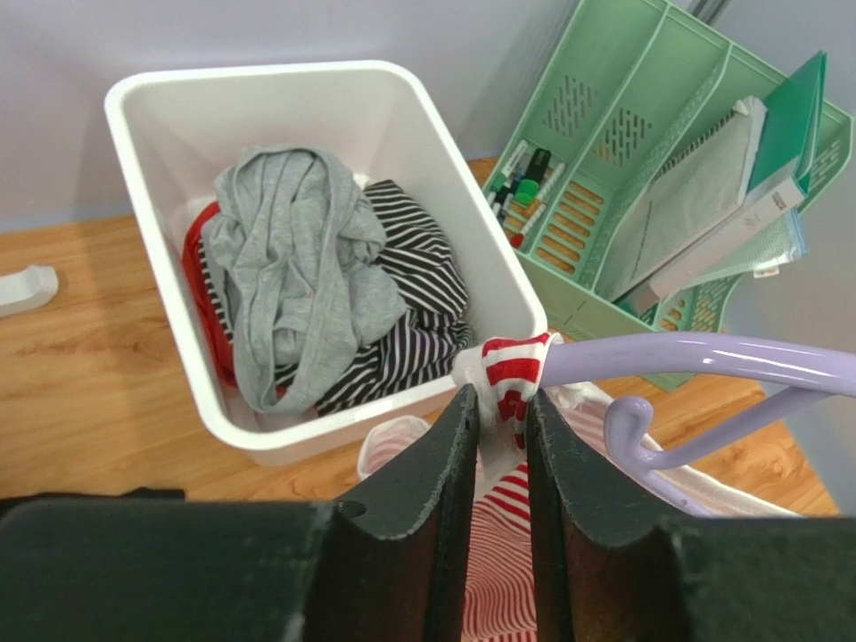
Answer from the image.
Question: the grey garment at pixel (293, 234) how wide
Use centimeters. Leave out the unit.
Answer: 12.9

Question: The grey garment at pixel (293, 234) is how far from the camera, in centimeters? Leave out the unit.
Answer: 47.0

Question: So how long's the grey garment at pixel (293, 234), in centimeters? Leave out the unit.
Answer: 20.5

